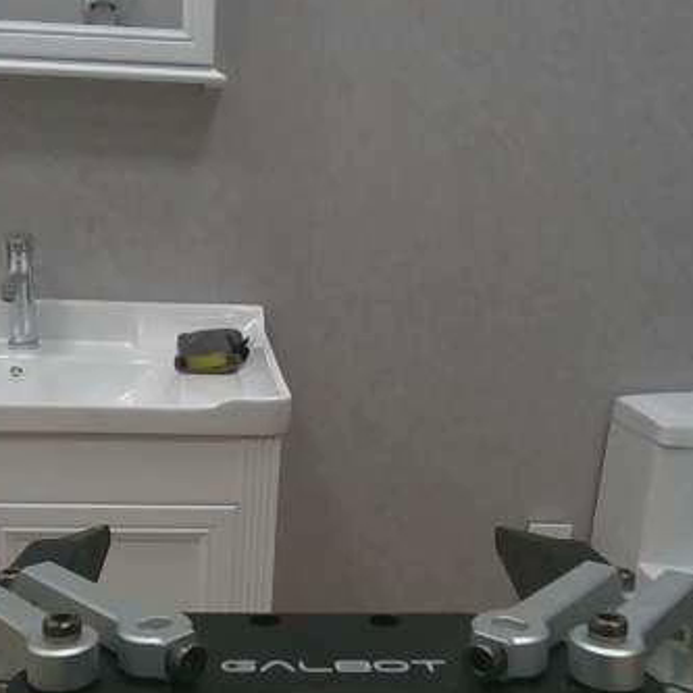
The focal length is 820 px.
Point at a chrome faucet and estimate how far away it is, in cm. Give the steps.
Pixel: (17, 288)
Endpoints: (14, 233), (22, 347)
Size in the image = sqrt((22 - 14)^2 + (347 - 233)^2) = 114 px
Physical size: about 18.9 cm
Depth = focal length * physical size / size in the image = 820 * 18.9 / 114 = 135.9 cm
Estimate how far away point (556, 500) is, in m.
1.585
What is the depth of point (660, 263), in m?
1.486
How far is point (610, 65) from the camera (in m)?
1.394
